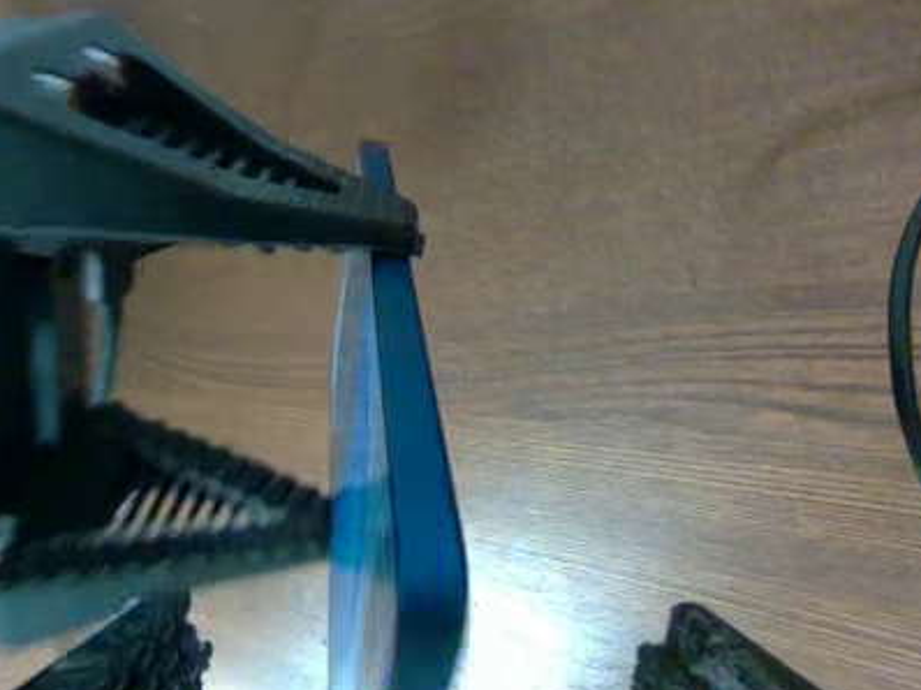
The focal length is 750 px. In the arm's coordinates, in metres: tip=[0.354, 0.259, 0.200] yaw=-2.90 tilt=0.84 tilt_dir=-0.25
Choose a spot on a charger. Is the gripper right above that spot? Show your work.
Charger: pixel (905, 385)
Going straight down, the gripper lands at: (429, 634)
Offset right in the image ≈ 0.006 m
Offset up in the image ≈ 0.018 m
Image right, in the arm's axes = (cos(yaw), sin(yaw)) = (cos(-2.90), sin(-2.90)) = (-0.971, -0.239)
Image up, in the arm's axes = (-sin(yaw), cos(yaw)) = (0.239, -0.971)
Move = offset right * image right + offset up * image up = 0.006 * (-0.971, -0.239) + 0.018 * (0.239, -0.971) = (-0.002, -0.019) m
New position = tip + move = (0.354, 0.259) + (-0.002, -0.019) = (0.352, 0.240) m
Length of the move = sqrt((-0.002)^2 + (-0.019)^2) = 0.019 m
Lined up (within 0.02 m)? 0.019 < 0.02, so yes
